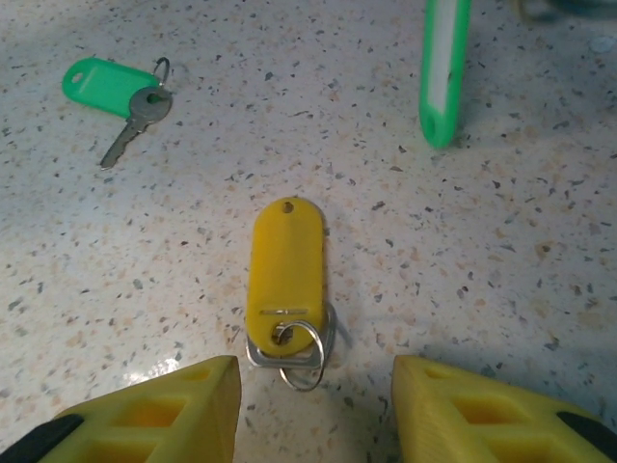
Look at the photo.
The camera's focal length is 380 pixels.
Estimate how far from the lens the surface at column 277, row 210 is.
Close to 12.0 centimetres.
How far away does the green key near column 115, row 89 sit from the point where this was shot?
15.7 centimetres or so.
Guess how far the table near column 502, row 251 is from the lens.
Its depth is about 10.5 centimetres.
The surface at column 557, row 204 — depth?
It's about 10.7 centimetres away.
Need depth of the yellow-tagged key near column 286, row 270 from the camera.
11.0 centimetres from the camera.
How far is the surface at column 323, row 153 from where the picture was taken?
The surface at column 323, row 153 sits about 13.0 centimetres away.
How far is the surface at column 578, row 367 from where the picture was taken?
The depth is 9.1 centimetres.
